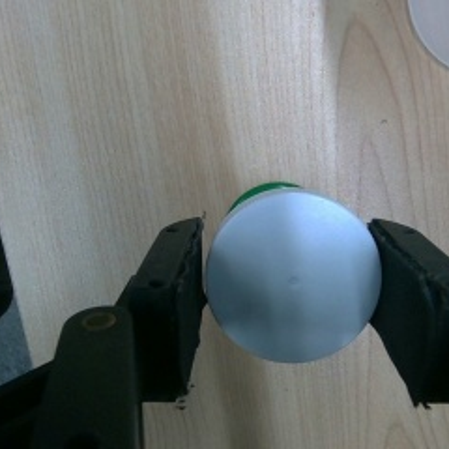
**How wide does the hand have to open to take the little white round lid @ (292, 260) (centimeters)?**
3.7 cm

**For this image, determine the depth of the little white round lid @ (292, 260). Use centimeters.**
8.6 cm

